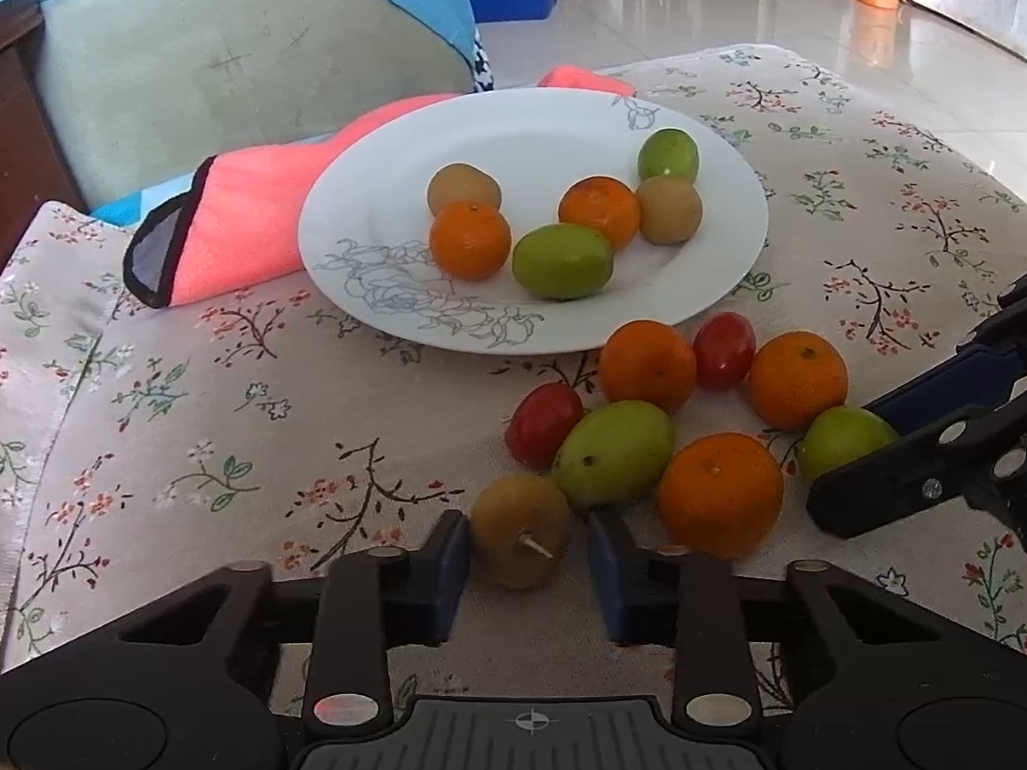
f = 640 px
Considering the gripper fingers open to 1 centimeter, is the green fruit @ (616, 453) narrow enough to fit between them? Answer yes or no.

No.

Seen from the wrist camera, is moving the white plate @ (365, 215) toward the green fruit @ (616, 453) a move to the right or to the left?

Right.

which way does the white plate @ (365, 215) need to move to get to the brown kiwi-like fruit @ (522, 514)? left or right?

Right.

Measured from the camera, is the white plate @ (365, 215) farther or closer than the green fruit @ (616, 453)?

Farther.

